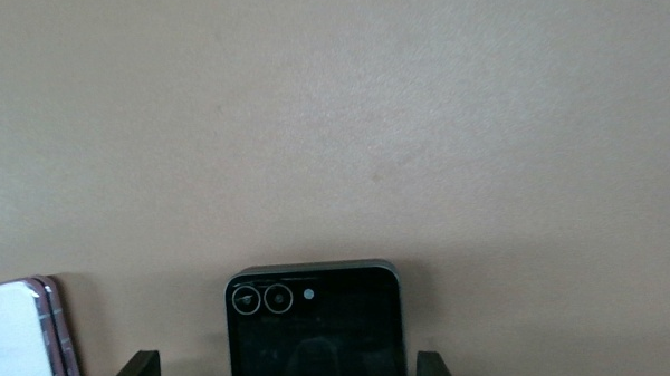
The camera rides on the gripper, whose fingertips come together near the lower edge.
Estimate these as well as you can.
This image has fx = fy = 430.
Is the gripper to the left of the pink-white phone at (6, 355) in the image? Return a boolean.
False

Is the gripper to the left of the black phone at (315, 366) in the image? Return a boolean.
True

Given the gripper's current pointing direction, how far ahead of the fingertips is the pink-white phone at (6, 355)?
2.1 cm

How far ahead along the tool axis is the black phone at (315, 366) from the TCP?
0.6 cm

